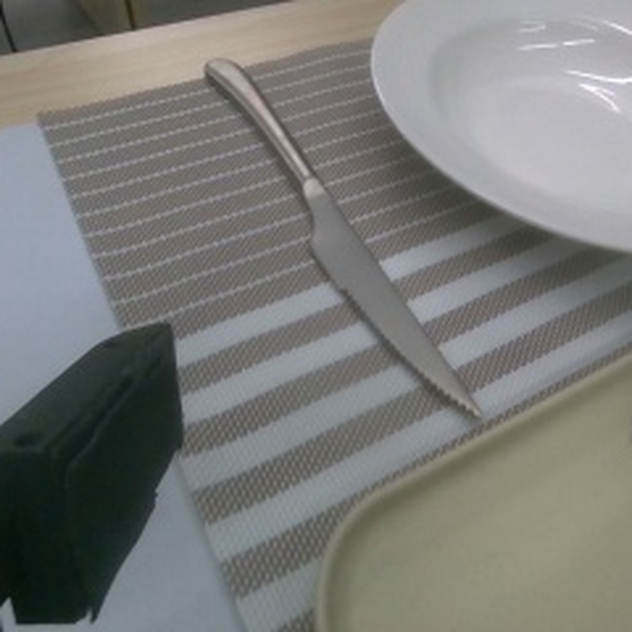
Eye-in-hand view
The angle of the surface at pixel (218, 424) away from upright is 89°.
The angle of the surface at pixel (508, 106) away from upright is 86°.
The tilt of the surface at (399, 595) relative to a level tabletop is 3°.
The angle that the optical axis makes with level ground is 55°.
